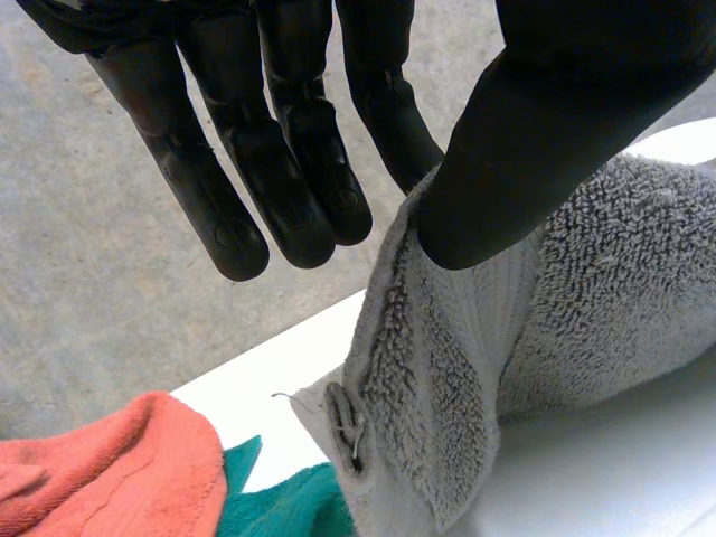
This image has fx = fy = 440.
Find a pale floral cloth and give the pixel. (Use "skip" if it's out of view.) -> skip
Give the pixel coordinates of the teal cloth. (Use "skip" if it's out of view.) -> x=290, y=510
